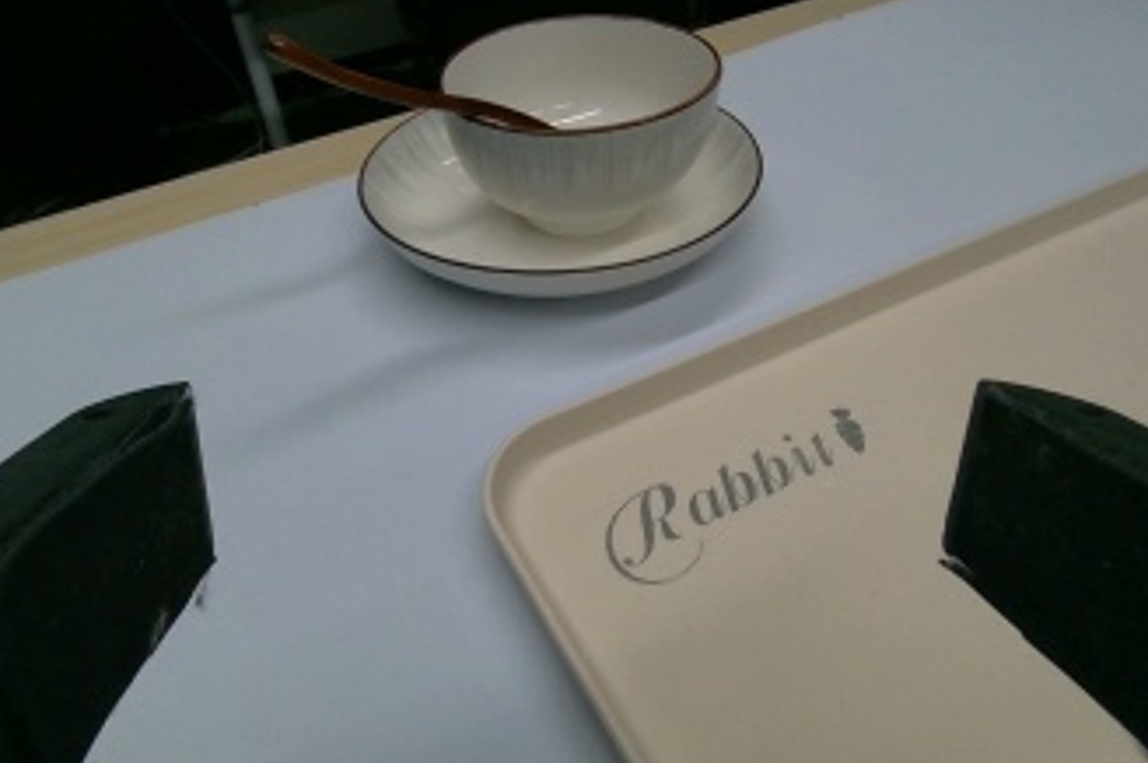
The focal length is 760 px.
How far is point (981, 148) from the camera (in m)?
0.384
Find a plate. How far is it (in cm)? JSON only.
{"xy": [467, 239], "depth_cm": 34.8}
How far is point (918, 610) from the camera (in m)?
0.209
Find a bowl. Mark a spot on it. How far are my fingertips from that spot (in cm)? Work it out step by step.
Where the fingertips would meet: pixel (589, 456), depth ≈ 11.4 cm
Bowl: pixel (610, 75), depth ≈ 35.0 cm
Ahead = object depth - fingertip depth = 35.0 - 11.4 = 23.6 cm
Right of the fingertips ≈ 3.0 cm
Down from the fingertips ≈ -16.0 cm
Straight-line distance = √(ahead² + right² + down²) = √(23.6² + 3.0² + (-16.0)²) = 28.7 cm
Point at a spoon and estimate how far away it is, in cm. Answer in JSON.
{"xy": [285, 47], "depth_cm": 23.5}
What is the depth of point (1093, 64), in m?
0.442
